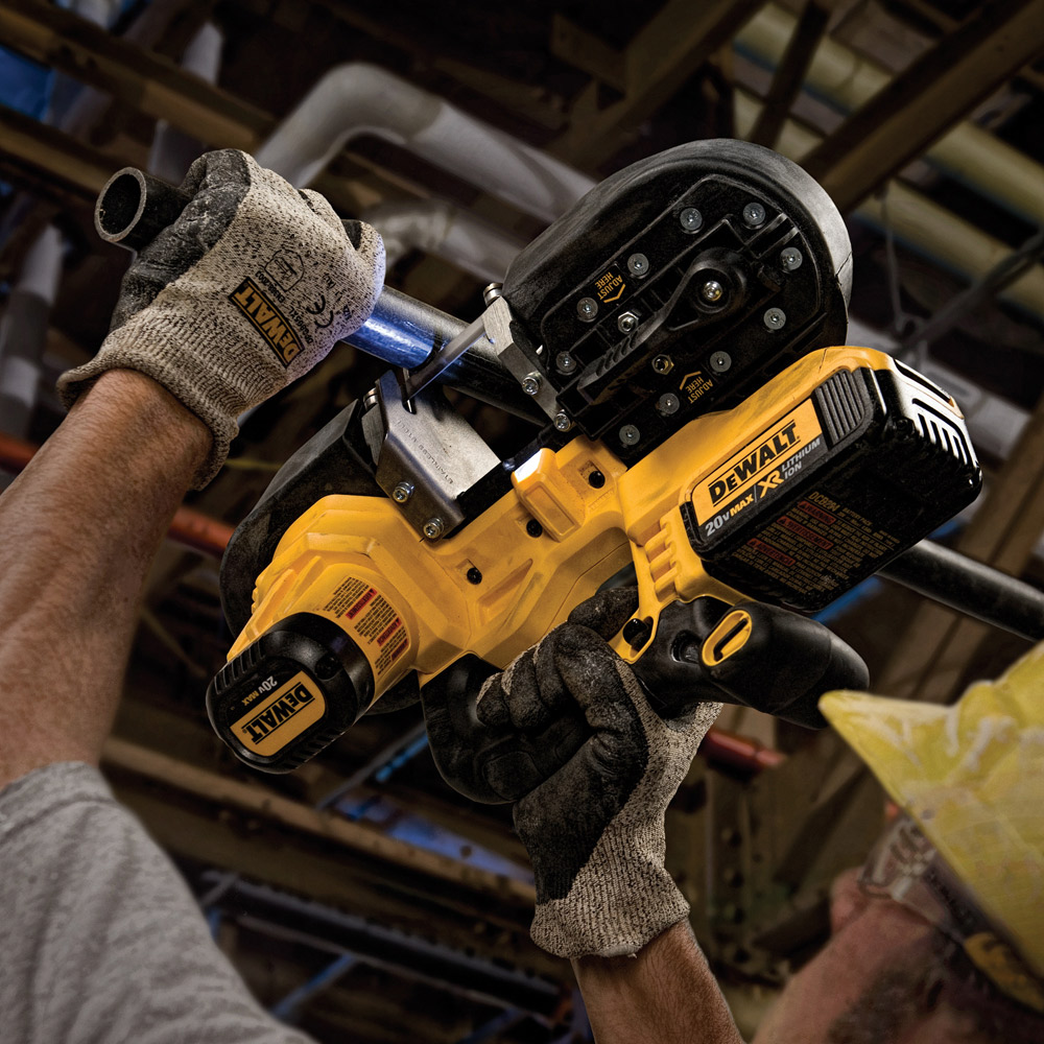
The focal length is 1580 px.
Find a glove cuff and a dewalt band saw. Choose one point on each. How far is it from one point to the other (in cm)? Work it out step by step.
Glove cuff: at (179, 377), depth ≈ 67.2 cm
Dewalt band saw: at (603, 469), depth ≈ 74.4 cm
Offset in the image plane ≈ 18.8 cm
Depth offset = 74.4 - 67.2 = 7.2 cm
Straight-line distance = sqrt(offset in the image plane^2 + depth offset^2) = sqrt(18.8^2 + 7.2^2) = 20.1 cm
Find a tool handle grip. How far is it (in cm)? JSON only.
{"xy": [668, 680], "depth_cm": 68.2}
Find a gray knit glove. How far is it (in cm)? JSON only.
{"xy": [597, 788], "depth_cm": 68.9}
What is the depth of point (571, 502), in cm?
75.1
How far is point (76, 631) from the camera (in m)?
0.603
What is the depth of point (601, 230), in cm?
69.4
